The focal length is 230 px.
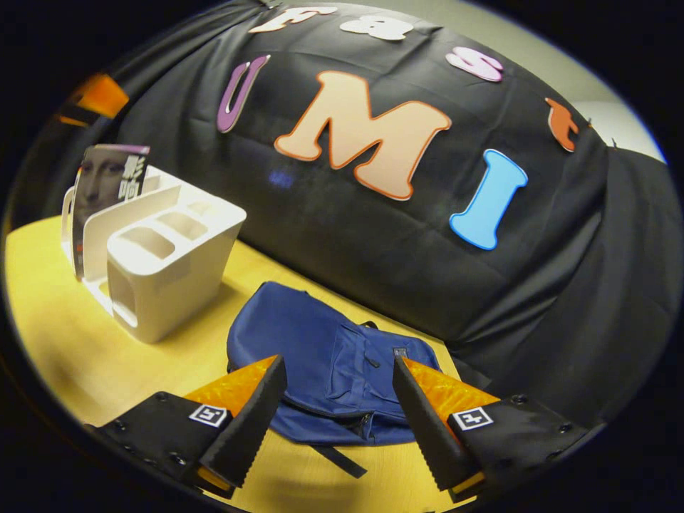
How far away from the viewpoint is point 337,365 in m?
0.284

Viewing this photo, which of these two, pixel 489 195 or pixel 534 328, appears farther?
pixel 534 328

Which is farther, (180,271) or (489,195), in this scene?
(489,195)

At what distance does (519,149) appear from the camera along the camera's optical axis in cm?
43.2

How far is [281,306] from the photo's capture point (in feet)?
1.061

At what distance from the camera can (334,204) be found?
1.830ft

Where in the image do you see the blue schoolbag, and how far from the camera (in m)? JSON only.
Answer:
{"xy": [324, 370], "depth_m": 0.261}

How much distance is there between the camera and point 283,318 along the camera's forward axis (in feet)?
1.000

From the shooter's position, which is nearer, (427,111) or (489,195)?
(427,111)

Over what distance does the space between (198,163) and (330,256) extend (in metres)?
0.545

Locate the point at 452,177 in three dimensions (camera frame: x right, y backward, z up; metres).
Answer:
(0.275, -0.495, 0.227)

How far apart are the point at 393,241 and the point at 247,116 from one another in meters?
0.574

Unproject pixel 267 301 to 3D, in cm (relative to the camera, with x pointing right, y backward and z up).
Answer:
(-10.7, -30.8, -7.3)

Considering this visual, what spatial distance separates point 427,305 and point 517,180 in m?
0.493

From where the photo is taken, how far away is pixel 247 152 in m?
0.529

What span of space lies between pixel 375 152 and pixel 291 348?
49.8 cm

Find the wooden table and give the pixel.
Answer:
(68, 341)

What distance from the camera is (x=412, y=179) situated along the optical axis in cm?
51.1

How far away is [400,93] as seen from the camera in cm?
42.4
